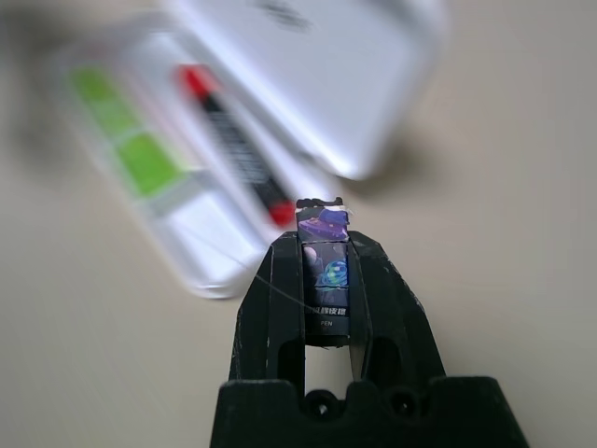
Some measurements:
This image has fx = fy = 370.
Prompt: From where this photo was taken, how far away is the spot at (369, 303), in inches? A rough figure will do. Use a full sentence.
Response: Relative to the camera, the spot at (369, 303) sits at a depth of 3 inches.

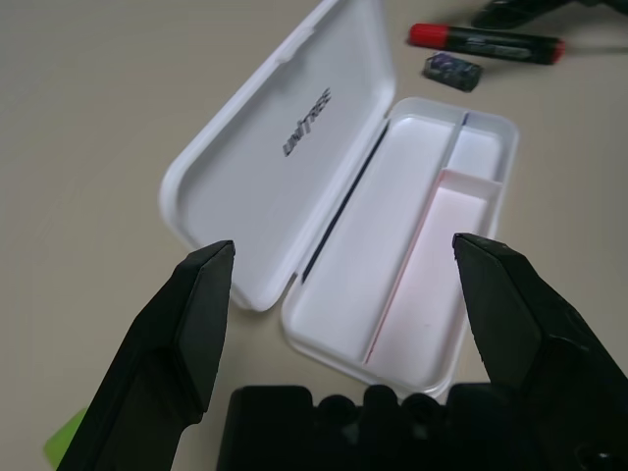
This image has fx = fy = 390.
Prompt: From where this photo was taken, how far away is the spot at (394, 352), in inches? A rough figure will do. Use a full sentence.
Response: Relative to the camera, the spot at (394, 352) sits at a depth of 7 inches.

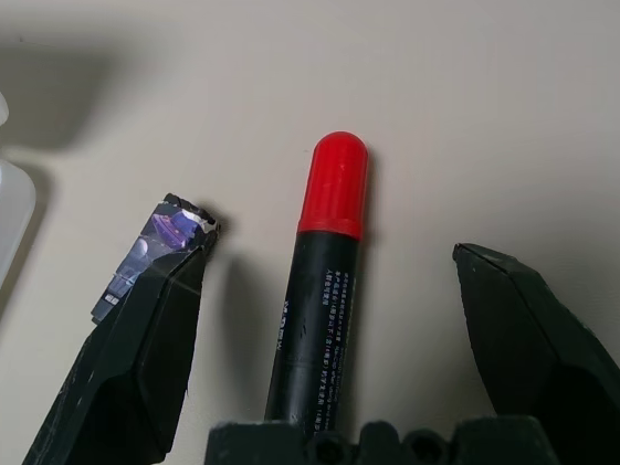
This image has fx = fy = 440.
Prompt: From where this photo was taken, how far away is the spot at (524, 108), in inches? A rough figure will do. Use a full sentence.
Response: Relative to the camera, the spot at (524, 108) sits at a depth of 5 inches.

